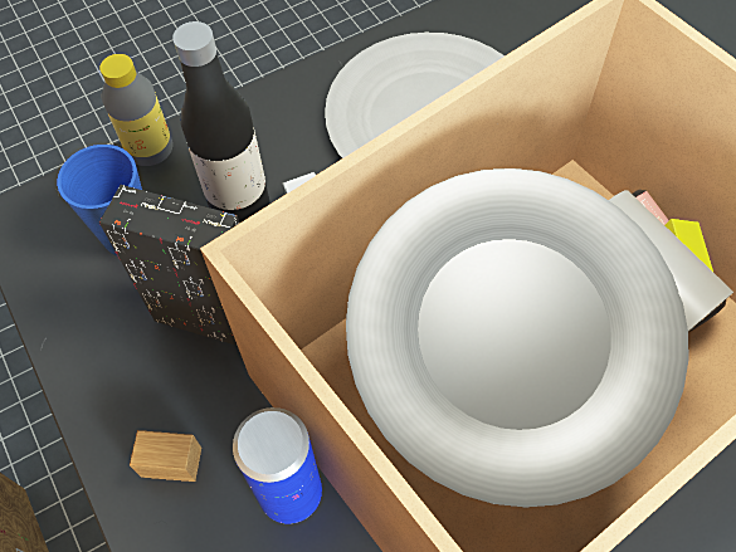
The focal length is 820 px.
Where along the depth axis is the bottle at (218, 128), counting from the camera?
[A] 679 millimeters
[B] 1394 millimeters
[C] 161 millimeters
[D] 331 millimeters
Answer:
[A] 679 millimeters
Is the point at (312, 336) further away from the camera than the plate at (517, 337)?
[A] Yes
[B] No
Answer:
[A] Yes
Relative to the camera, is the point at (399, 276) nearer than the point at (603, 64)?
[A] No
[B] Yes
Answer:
[B] Yes
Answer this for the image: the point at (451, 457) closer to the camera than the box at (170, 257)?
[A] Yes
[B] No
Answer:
[A] Yes
